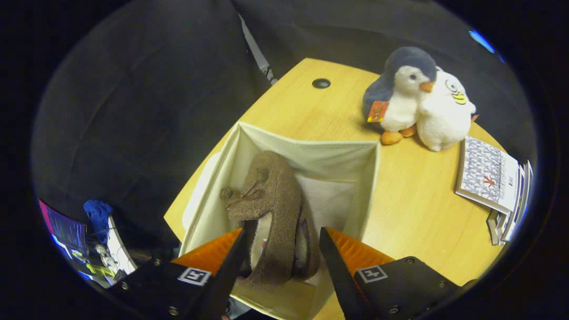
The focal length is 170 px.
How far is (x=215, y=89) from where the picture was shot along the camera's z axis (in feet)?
2.323

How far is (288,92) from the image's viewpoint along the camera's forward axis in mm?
505

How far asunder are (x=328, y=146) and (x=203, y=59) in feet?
2.370

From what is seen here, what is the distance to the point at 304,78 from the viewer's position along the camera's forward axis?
1.756 ft

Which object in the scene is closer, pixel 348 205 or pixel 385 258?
pixel 385 258

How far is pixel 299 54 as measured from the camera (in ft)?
2.116

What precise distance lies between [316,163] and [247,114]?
324 mm

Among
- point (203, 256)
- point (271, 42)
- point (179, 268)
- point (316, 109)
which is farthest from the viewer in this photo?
point (271, 42)

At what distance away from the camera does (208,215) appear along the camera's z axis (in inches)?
8.21

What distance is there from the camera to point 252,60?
0.761 m

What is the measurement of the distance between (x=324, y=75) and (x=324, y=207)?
499 millimetres

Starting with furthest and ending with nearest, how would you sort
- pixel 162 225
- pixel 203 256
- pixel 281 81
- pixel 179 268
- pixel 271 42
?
pixel 162 225 > pixel 271 42 > pixel 281 81 > pixel 203 256 > pixel 179 268

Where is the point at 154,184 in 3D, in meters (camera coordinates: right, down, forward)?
(-0.659, 0.135, 0.687)

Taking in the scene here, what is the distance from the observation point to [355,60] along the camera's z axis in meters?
0.506

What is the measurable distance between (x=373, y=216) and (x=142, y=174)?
905mm

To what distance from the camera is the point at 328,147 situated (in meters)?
0.201

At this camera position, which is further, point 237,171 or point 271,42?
point 271,42

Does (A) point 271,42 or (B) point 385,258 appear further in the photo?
(A) point 271,42

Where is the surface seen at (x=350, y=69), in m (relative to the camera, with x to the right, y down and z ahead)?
(0.246, -0.387, 0.528)

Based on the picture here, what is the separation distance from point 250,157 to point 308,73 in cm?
46.8

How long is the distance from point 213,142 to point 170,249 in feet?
3.282

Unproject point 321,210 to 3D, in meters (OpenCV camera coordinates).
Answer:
(0.070, 0.107, 0.305)

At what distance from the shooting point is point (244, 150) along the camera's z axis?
27.2 centimetres
